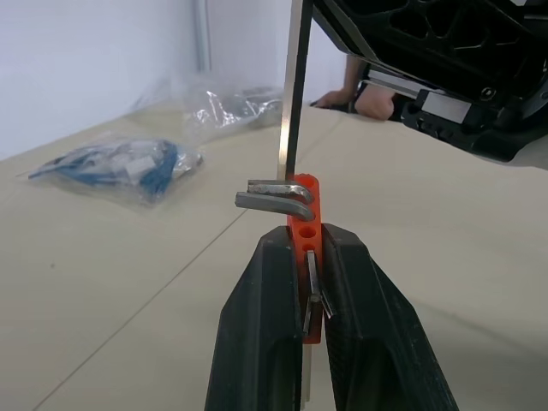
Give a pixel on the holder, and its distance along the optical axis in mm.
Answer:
(307, 243), 83 mm

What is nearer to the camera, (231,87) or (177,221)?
(177,221)

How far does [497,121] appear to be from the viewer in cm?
11.0

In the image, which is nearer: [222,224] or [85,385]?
[85,385]

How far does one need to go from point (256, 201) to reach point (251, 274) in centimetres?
2.2

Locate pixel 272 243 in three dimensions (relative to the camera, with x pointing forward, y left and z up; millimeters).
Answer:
(79, 1, -9)

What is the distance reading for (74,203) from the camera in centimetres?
41.2

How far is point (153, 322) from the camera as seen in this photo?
27.0 centimetres

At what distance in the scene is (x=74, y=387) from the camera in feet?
0.739

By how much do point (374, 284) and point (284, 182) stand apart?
0.035 m

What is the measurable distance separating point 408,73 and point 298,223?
0.171 ft

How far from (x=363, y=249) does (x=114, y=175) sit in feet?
1.386

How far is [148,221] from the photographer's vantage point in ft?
1.263

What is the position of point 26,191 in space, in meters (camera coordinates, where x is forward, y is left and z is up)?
(0.434, 0.321, 0.020)

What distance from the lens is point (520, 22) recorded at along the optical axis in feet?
0.293

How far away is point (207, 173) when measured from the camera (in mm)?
486

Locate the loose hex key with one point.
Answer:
(294,95)

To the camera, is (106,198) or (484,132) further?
(106,198)

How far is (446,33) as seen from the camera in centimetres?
8.7
